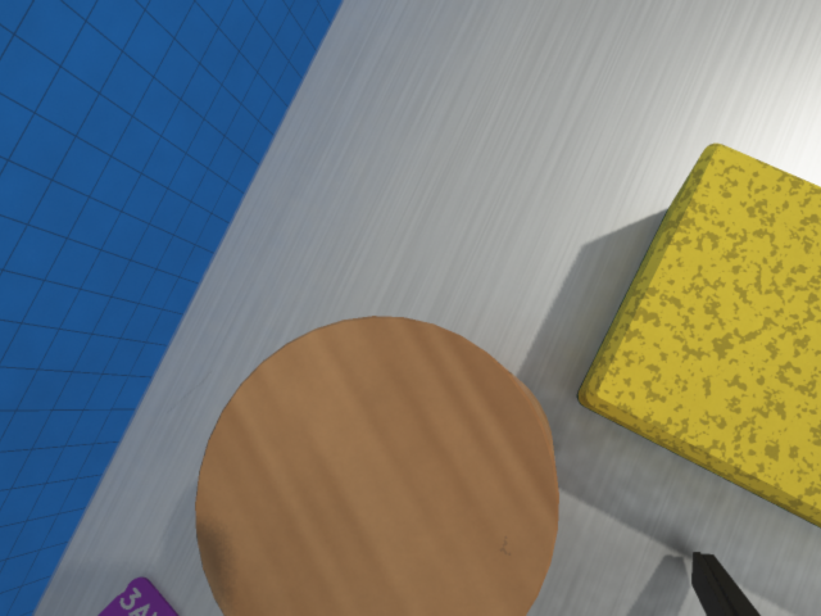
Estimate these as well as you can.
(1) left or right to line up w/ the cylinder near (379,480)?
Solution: Hmm, left.
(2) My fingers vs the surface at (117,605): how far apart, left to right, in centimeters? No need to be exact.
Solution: Close to 10 centimeters left.
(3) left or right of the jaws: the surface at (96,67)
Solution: left
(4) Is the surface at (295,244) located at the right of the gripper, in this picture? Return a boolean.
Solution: false
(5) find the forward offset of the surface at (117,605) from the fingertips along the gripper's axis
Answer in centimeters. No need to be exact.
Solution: Around 1 centimeter to go.
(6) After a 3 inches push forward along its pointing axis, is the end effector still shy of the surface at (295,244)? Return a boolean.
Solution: false
